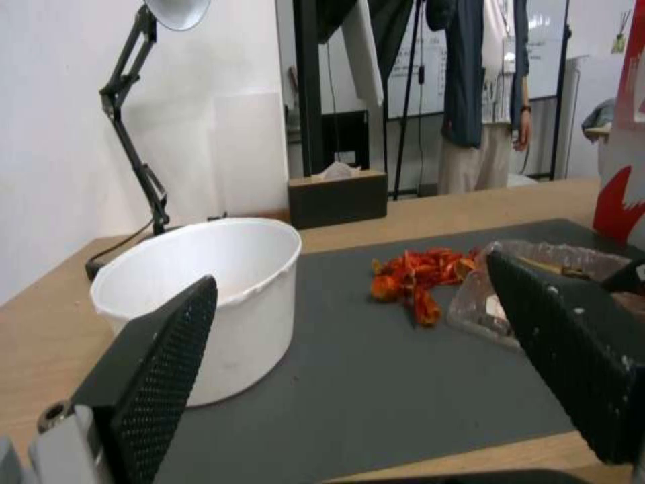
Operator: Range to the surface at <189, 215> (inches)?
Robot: Roughly 32.8 in.
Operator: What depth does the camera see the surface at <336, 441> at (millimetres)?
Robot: Depth: 283 mm.
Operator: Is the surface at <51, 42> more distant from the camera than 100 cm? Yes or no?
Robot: no
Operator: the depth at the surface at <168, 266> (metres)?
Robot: I'd estimate 0.452 m.
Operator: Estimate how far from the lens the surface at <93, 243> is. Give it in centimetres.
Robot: About 79.5 cm.
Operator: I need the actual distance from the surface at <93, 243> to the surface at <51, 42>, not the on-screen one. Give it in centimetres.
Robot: Approximately 34.1 cm.
